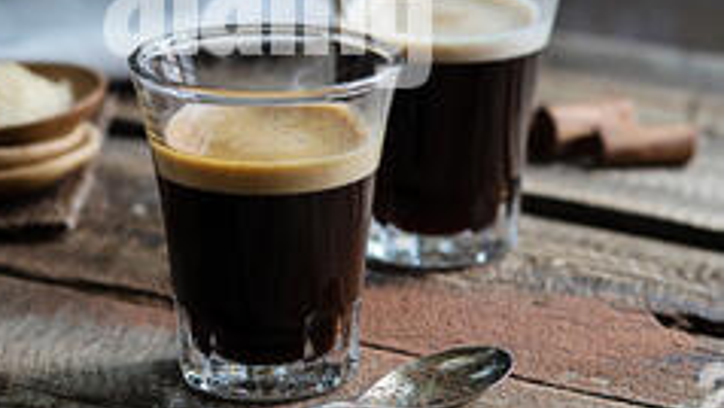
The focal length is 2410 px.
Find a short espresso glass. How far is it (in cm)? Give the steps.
Location: (266, 199)
Edges: (260, 25), (269, 397)
Size in pixels = √((269 - 260)² + (397 - 25)²) = 372 px
Real size ≈ 9.2 cm
Depth = focal length × real size / size in pixels = 2410 × 9.2 / 372 = 59.6 cm
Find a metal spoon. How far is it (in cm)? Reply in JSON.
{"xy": [378, 397], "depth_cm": 58.4}
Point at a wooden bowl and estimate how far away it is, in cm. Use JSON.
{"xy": [13, 135], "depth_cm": 71.1}
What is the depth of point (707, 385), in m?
0.598
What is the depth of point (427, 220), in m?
0.675
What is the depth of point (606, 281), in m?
0.666
